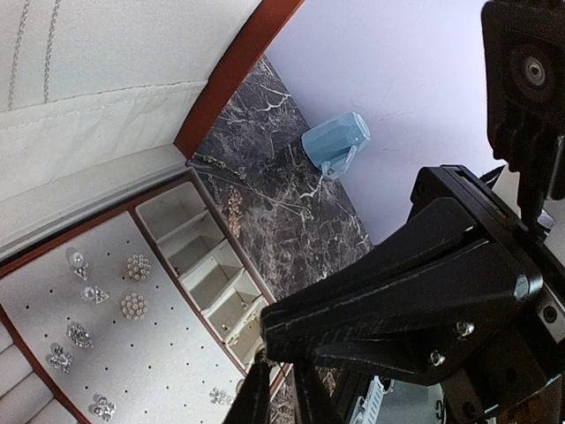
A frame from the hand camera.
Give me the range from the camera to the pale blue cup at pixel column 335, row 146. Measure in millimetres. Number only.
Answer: 516
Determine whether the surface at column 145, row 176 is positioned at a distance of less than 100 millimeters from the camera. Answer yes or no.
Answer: no
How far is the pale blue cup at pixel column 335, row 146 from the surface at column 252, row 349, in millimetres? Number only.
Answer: 404
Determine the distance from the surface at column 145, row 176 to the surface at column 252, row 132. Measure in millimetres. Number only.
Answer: 268
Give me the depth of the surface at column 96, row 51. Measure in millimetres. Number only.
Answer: 93
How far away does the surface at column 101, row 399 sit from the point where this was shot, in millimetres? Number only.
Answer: 102
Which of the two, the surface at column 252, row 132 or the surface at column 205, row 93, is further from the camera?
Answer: surface at column 252, row 132
